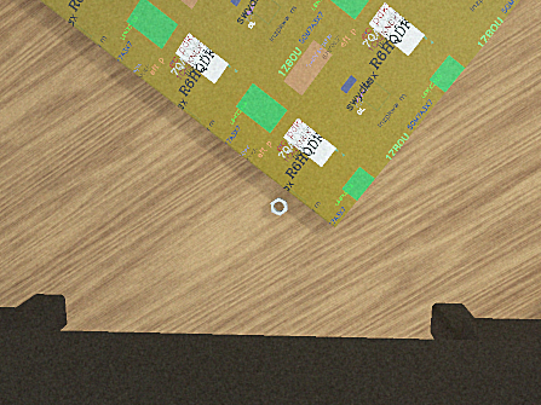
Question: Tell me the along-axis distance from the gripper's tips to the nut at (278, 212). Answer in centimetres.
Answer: 17.0 centimetres.

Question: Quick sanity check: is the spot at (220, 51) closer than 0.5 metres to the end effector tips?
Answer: Yes.

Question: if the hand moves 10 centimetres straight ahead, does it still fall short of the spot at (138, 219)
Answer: Yes.

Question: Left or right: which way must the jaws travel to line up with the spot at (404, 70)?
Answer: Going by the photo, right.

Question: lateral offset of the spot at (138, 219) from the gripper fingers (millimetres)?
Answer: For the spot at (138, 219): 88 millimetres left.

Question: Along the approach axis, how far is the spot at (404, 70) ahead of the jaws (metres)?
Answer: It's 0.161 metres.

